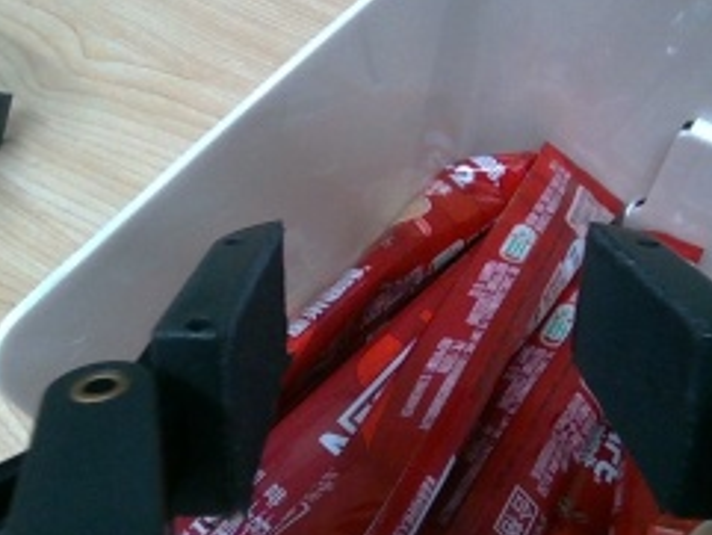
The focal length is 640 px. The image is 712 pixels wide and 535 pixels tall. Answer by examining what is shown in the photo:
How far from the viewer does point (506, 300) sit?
12.6 centimetres

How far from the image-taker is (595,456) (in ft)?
0.398

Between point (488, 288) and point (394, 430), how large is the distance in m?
0.035

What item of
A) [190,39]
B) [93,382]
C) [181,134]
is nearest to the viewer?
[93,382]

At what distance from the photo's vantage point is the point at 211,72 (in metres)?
0.286

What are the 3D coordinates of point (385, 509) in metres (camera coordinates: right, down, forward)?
(0.005, 0.039, 0.103)

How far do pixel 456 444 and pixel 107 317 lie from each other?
6.0cm

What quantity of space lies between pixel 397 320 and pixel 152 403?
8.2 centimetres

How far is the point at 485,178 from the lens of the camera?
17.0cm

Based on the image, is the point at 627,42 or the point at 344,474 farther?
the point at 627,42

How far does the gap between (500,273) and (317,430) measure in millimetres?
48

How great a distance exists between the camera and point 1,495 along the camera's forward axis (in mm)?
66

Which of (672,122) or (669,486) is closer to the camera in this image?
(669,486)

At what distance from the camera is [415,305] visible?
142mm

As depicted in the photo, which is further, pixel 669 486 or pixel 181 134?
pixel 181 134

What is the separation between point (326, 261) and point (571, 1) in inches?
3.04

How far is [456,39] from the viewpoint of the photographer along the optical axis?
0.143 meters

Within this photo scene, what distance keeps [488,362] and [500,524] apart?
2.7 centimetres

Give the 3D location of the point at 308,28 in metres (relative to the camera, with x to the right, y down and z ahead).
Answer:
(-0.022, -0.111, 0.295)

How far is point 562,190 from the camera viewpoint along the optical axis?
157 mm

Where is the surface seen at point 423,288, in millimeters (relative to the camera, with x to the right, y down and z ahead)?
(16, 5, 150)

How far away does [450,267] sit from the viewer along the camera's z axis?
0.155 m

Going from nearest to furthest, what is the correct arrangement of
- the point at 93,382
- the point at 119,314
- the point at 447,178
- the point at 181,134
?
1. the point at 93,382
2. the point at 119,314
3. the point at 447,178
4. the point at 181,134
